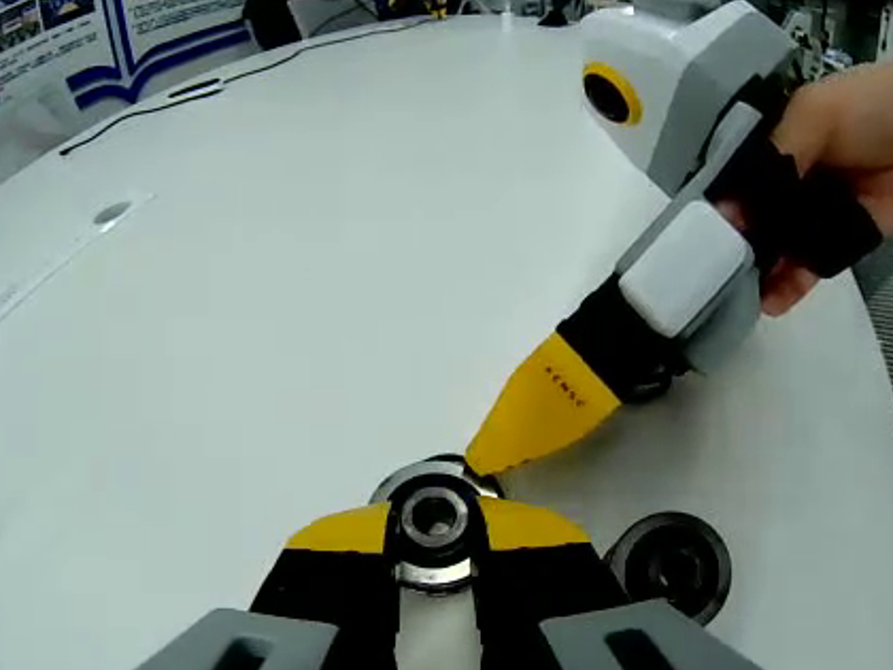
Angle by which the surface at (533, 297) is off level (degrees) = 0°
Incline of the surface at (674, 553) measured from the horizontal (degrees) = 4°
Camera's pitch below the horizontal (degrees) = 46°
